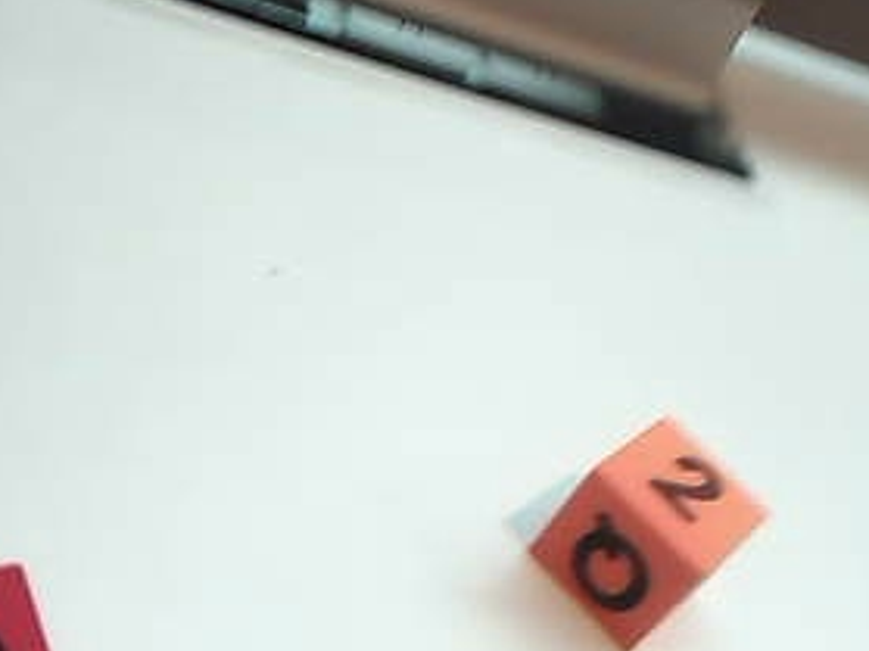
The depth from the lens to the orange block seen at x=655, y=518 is 0.466 metres.
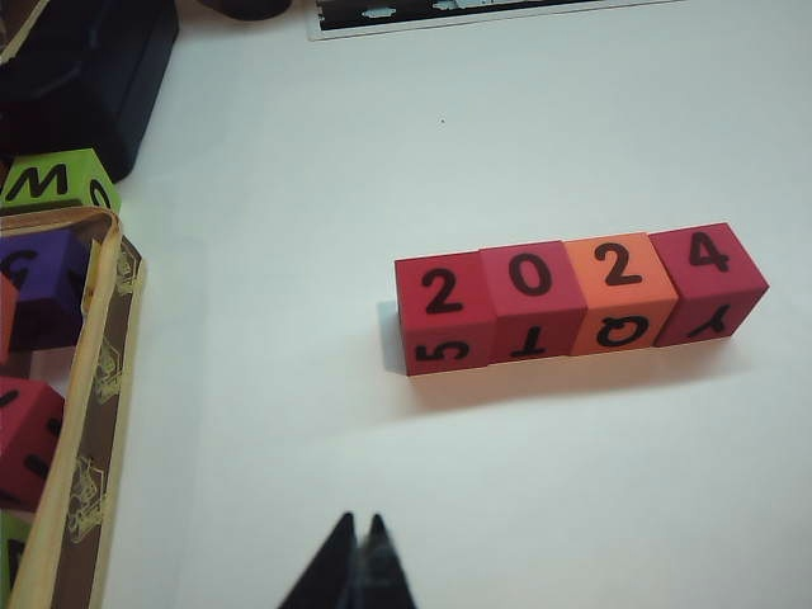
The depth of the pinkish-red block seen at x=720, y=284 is 0.321 metres.
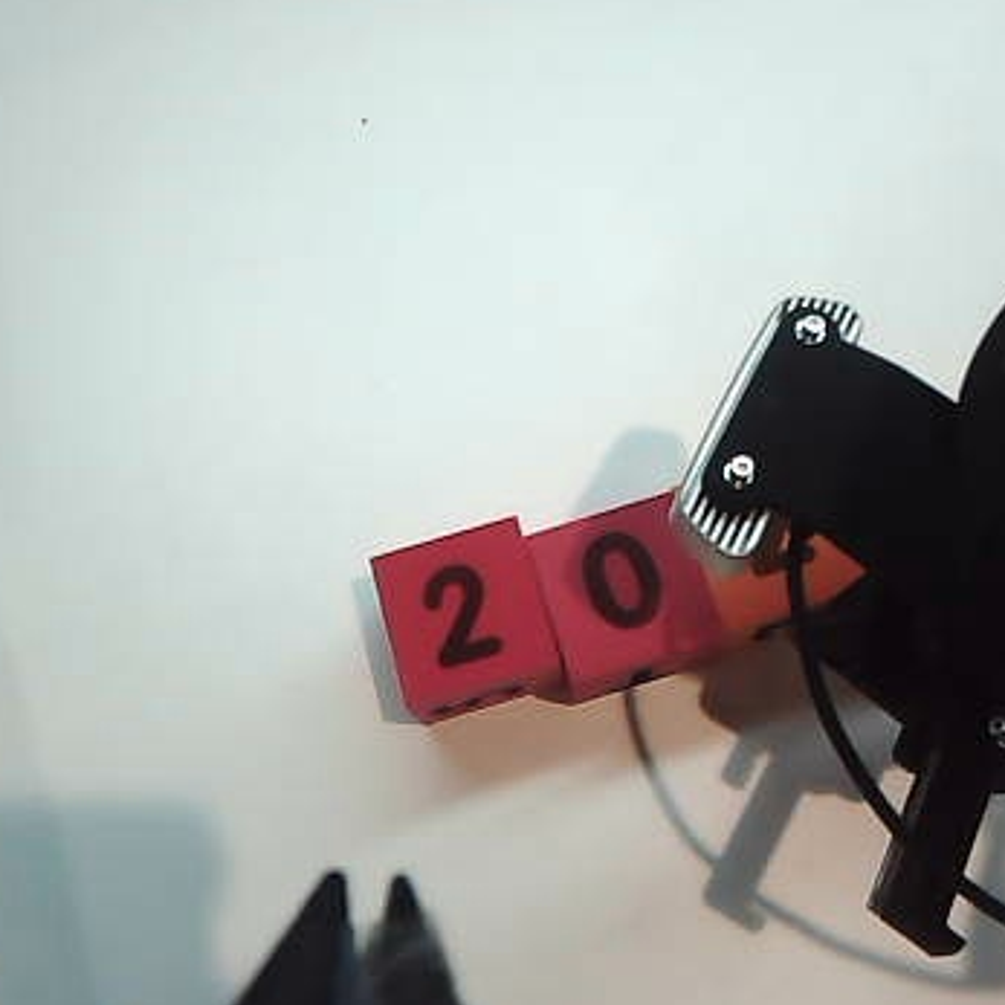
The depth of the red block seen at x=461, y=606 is 0.420 metres.
